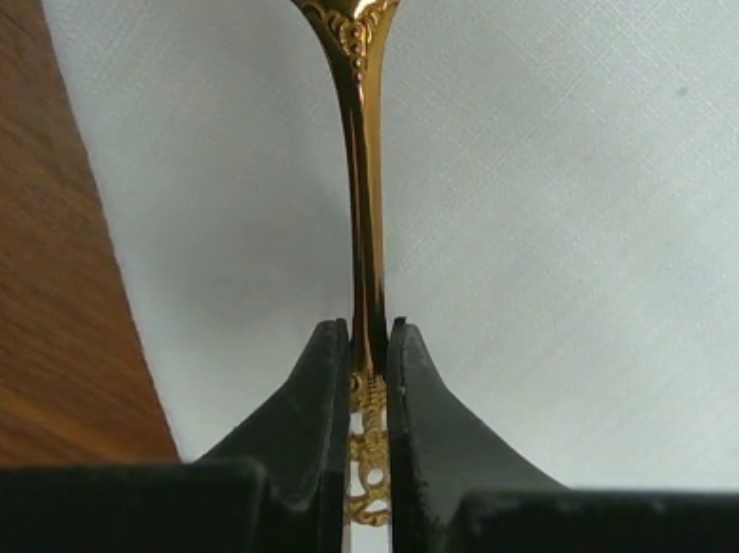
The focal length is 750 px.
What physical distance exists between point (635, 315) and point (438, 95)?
80mm

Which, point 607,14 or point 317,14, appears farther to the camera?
point 607,14

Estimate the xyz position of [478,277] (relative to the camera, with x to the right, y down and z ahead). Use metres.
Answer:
(0.024, 0.000, 0.168)

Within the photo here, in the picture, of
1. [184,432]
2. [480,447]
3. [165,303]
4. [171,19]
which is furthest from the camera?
[184,432]

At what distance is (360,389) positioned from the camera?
12.4cm

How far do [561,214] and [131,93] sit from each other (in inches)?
3.58

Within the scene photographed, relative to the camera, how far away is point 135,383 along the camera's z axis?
175 millimetres

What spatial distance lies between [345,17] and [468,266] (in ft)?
0.27

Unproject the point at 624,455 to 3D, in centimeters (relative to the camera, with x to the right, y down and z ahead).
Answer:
(7.3, 5.1, 21.5)

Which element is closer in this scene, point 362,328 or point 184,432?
point 362,328

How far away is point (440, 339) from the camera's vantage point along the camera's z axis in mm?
178

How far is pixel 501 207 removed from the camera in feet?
0.52

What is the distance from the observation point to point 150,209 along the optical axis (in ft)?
0.48

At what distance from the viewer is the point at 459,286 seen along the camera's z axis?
0.554ft

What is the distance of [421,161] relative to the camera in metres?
0.15

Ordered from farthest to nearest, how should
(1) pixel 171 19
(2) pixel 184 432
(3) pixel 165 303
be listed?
(2) pixel 184 432 → (3) pixel 165 303 → (1) pixel 171 19

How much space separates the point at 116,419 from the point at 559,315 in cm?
10.9

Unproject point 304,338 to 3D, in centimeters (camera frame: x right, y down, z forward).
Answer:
(-1.5, 1.4, 17.2)

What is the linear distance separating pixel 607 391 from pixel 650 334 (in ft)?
0.07

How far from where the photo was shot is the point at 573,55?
138 millimetres

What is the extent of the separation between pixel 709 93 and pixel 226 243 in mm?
103

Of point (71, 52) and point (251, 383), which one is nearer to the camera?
point (71, 52)

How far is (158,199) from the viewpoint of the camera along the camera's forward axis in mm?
145
